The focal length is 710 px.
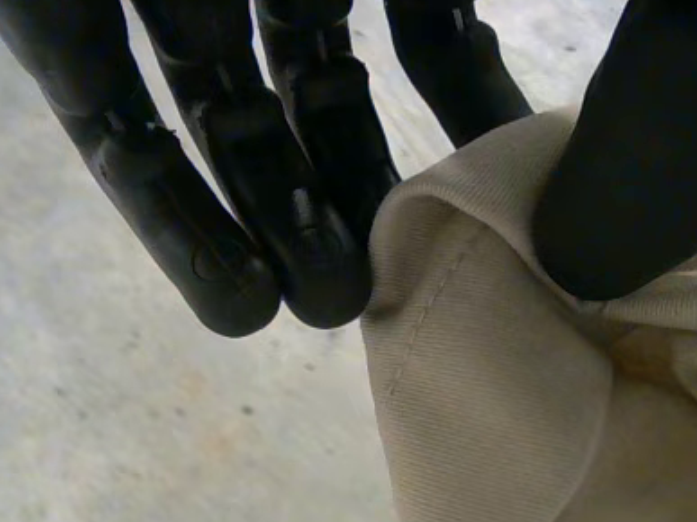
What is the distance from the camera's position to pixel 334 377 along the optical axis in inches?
25.44

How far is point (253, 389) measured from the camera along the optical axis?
655 mm

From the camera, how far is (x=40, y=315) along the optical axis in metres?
0.74

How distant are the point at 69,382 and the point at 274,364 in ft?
0.66

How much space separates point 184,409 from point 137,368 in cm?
6.9

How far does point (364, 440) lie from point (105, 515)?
0.776 ft

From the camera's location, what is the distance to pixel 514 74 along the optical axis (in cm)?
79.3

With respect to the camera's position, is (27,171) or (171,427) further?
(27,171)

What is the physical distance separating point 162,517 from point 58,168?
440 millimetres

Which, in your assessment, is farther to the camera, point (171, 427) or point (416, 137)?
point (416, 137)

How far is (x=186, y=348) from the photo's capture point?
693 millimetres

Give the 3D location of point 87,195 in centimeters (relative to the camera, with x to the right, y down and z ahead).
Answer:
(-28.8, -7.1, 81.9)

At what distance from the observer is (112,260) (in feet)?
2.52

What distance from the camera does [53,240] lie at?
794mm

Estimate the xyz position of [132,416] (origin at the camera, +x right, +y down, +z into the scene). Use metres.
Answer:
(-0.200, 0.146, 0.662)

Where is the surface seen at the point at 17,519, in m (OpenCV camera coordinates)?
(-0.294, 0.230, 0.628)

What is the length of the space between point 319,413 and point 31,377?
0.29 meters

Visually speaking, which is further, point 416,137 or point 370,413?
point 416,137

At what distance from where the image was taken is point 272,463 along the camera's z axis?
0.61m

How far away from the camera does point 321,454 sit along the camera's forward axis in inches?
23.93

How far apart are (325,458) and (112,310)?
0.28 metres
